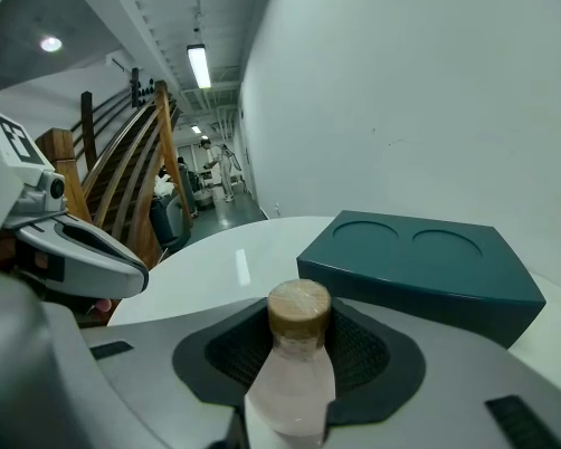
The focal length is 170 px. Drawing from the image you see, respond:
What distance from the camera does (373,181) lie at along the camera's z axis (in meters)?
0.43

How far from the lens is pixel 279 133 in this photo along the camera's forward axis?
3.859 feet

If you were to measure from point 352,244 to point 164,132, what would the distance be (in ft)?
10.60

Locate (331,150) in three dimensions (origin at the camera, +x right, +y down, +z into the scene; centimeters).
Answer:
(19.3, -28.9, 60.2)

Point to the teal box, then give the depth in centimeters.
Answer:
(420, 266), 12.7 centimeters

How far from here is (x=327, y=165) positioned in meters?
0.66

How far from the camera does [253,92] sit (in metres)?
1.80

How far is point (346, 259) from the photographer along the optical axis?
0.16 meters

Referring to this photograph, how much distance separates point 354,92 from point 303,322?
0.58 m

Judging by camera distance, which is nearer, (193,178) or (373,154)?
(373,154)

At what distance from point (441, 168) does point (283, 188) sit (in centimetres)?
122.6

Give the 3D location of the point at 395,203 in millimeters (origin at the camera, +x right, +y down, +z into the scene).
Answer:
(292, -52, 374)

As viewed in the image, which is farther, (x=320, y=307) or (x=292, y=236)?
(x=292, y=236)

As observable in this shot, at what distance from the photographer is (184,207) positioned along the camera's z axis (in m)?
2.86

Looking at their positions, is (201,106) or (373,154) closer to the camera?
(373,154)

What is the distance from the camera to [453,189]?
0.732 ft

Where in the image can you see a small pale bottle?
(289, 371)

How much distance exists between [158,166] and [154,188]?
16.77 inches

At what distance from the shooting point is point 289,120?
0.92 meters
